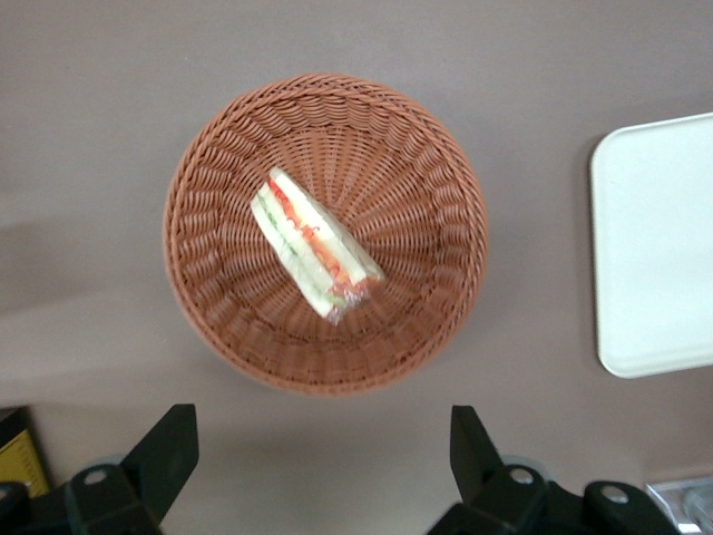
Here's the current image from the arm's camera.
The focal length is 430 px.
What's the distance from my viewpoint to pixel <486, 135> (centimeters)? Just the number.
42.4
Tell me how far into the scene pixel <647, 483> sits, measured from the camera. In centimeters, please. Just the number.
51.6
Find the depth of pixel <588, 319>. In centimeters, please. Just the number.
46.8
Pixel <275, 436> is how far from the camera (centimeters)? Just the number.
49.4
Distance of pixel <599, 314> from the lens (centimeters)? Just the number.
46.5
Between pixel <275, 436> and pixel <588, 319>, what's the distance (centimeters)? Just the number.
37.3
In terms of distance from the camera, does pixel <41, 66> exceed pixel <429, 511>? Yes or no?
no
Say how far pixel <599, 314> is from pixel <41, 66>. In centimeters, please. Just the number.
61.0
